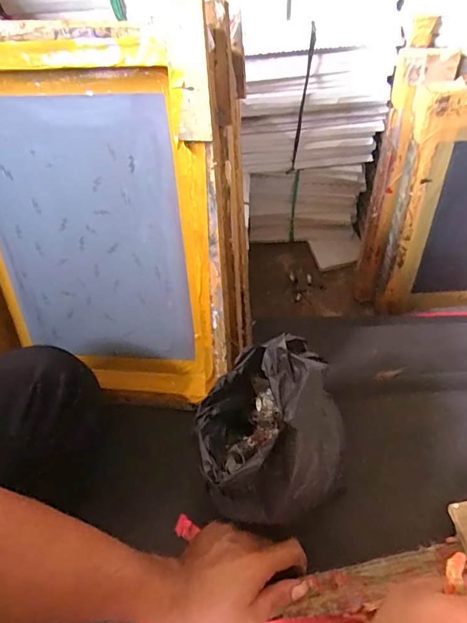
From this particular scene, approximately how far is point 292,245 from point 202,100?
1.893 ft

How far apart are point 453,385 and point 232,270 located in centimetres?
34.8

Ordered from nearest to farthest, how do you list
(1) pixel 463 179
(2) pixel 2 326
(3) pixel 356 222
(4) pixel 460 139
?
(4) pixel 460 139 < (1) pixel 463 179 < (2) pixel 2 326 < (3) pixel 356 222

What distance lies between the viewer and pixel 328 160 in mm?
744

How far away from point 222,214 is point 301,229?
473 mm

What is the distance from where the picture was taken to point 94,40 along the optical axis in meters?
0.371

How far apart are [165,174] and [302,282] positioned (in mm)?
472

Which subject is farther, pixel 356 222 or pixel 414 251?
pixel 356 222

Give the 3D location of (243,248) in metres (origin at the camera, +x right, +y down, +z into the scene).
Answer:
(0.018, -0.093, 0.567)

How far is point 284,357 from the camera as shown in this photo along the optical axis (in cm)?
42.4

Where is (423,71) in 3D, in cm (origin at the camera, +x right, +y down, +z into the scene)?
(24.6, -31.2, 48.6)

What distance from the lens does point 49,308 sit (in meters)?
0.582

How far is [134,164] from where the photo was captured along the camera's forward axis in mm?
460

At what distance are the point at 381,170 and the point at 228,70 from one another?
323 mm

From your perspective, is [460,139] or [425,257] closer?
[460,139]

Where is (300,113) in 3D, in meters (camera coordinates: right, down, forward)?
(0.119, -0.347, 0.674)

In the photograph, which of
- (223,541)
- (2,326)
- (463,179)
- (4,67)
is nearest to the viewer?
(4,67)

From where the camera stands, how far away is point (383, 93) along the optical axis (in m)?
0.645

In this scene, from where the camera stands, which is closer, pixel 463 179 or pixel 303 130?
pixel 463 179

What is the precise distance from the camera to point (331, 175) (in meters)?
0.773

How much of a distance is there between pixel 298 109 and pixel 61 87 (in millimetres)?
398

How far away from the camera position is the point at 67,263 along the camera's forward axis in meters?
0.540

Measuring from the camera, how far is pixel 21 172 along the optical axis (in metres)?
0.483
